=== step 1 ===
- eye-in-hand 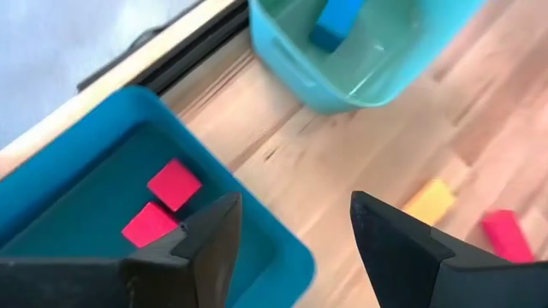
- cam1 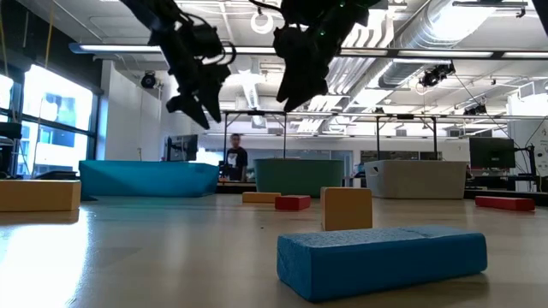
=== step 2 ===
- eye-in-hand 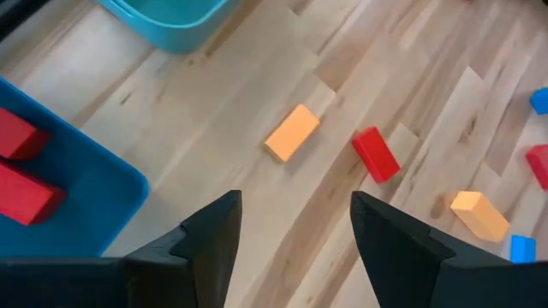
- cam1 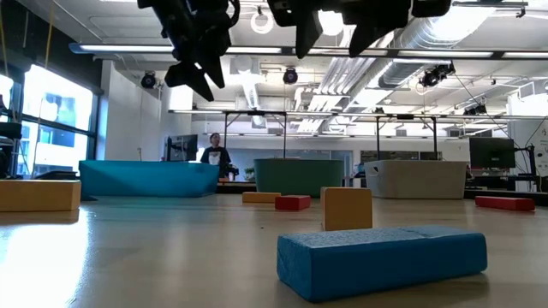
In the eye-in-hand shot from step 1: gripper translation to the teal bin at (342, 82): 2.3 inches to the right / 1.2 inches up / 7.6 inches forward.
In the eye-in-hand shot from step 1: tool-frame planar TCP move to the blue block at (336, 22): 1.7 inches to the right / 3.4 inches up.
